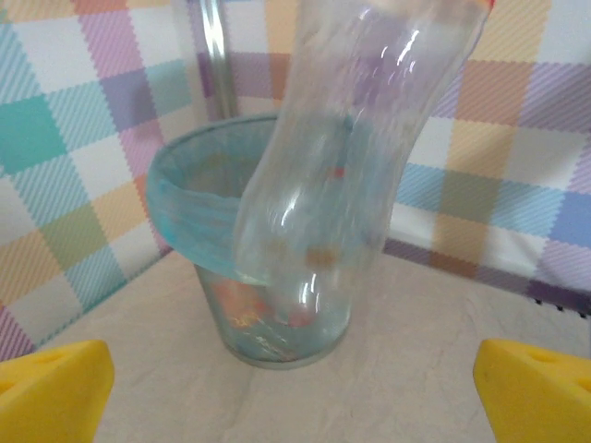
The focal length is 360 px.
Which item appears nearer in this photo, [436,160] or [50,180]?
[50,180]

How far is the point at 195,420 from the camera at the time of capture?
0.451 metres

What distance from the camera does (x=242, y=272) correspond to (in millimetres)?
350

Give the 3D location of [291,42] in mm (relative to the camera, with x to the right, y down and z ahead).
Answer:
(2, -327, 657)

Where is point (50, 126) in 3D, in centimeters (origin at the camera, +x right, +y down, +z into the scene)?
(-34.9, -14.0, 52.2)

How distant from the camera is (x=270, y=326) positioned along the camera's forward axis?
0.447m

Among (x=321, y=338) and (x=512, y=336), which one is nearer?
(x=321, y=338)

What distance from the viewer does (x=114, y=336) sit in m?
0.572

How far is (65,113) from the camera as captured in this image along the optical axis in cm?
53.5

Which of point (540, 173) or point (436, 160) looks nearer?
point (540, 173)

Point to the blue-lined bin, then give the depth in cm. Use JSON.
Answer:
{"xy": [185, 202], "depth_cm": 33.9}

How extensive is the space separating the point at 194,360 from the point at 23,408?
499 millimetres

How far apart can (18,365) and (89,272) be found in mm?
634

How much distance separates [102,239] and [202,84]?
36.4cm

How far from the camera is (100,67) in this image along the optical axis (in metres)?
0.561

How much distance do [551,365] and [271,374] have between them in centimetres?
46.7

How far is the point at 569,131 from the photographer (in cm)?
49.6

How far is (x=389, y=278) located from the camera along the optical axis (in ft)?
2.097
